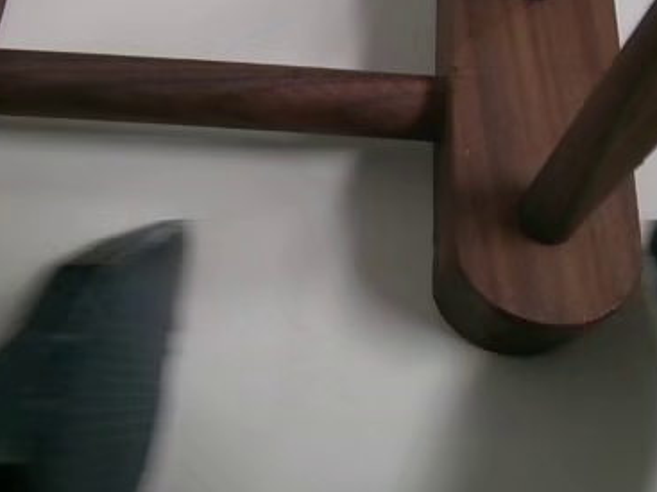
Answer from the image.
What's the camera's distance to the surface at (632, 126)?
approximately 2.4 in
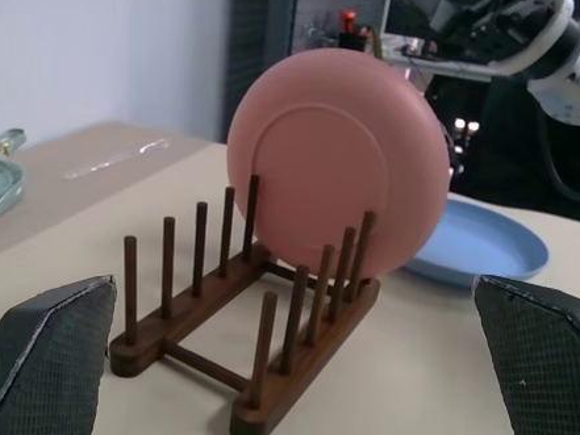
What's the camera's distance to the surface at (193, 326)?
approximately 14.9 in
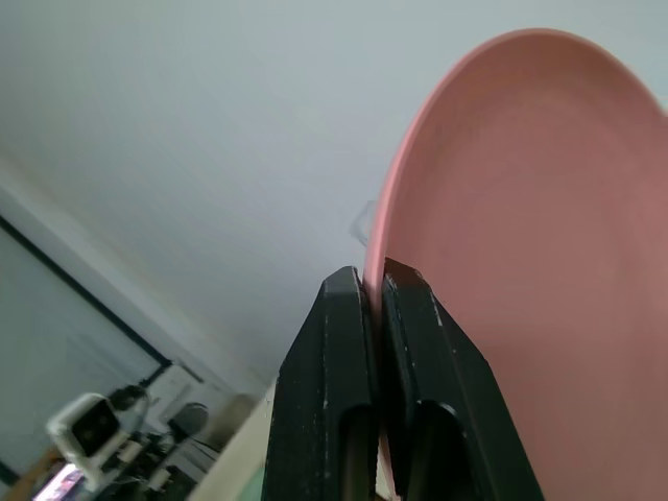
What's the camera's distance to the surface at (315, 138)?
approximately 30.4 in
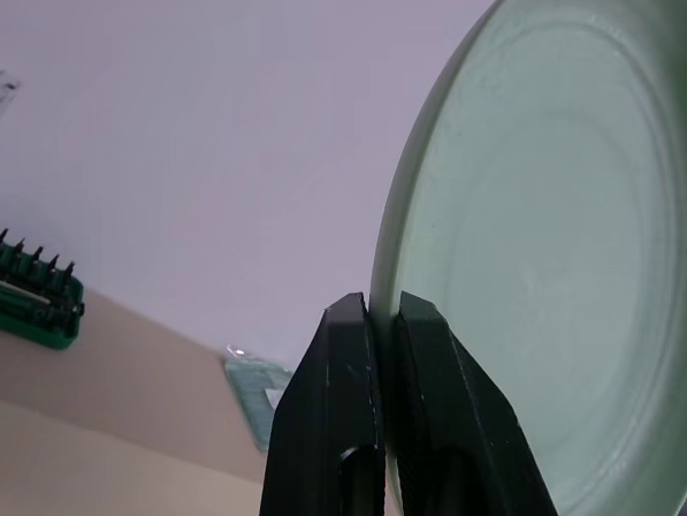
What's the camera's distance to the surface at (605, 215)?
approximately 6.2 in
